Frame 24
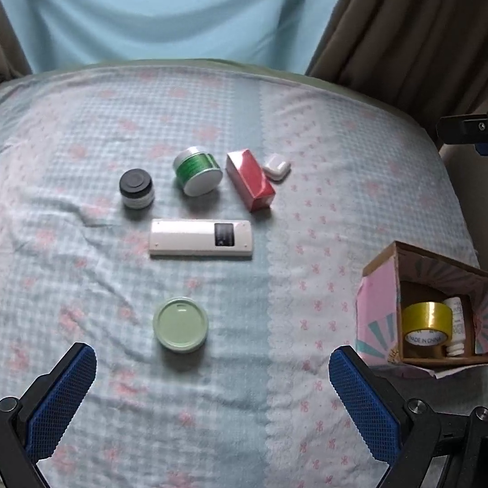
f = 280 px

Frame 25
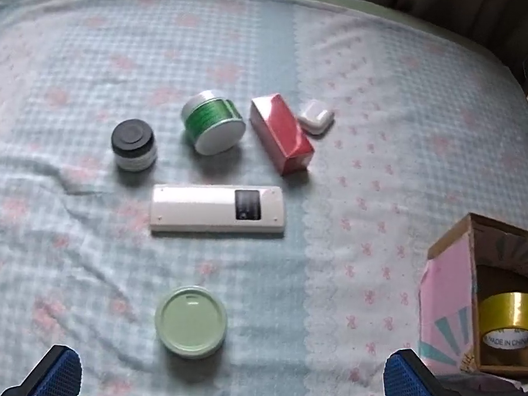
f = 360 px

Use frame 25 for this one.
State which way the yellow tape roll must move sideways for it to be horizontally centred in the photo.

left

